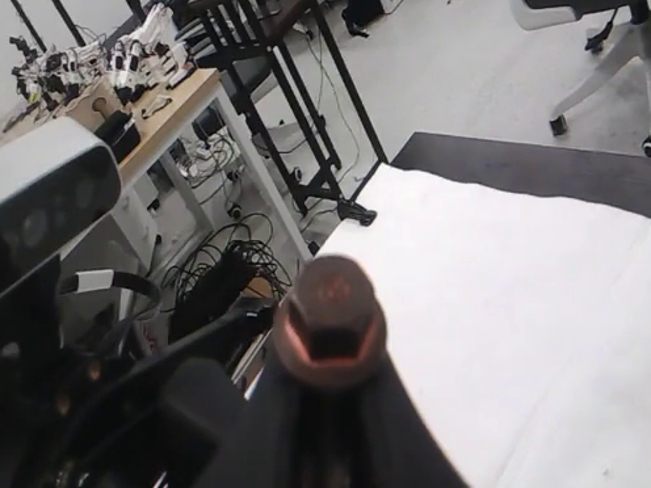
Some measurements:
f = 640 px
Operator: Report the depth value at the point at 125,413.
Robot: It's about 18.4 cm away.
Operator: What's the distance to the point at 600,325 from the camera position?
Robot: I'd estimate 51.2 cm.
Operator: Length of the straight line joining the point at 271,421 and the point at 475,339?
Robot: The distance is about 49.6 cm.
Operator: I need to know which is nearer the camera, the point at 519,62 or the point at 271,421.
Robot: The closer one is the point at 271,421.
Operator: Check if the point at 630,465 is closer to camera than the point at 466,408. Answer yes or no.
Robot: Yes.
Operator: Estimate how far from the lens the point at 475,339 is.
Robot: I'd estimate 57.1 cm.
